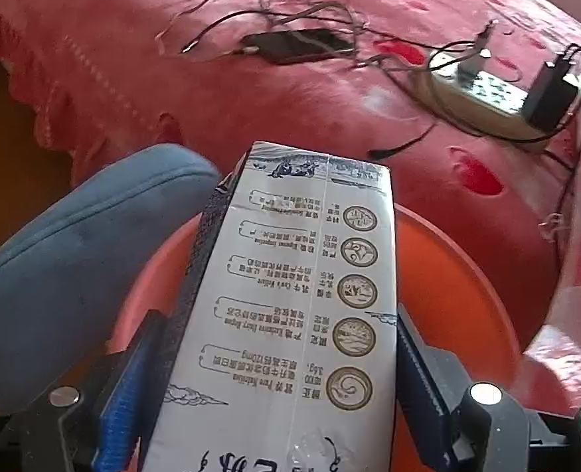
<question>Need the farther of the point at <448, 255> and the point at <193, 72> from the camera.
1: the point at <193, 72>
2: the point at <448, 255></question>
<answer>1</answer>
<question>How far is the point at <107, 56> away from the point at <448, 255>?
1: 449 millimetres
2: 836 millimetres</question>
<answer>1</answer>
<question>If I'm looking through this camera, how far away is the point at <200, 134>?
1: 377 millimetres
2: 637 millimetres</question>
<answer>1</answer>
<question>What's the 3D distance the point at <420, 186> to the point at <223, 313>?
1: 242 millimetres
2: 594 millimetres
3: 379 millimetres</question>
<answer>1</answer>
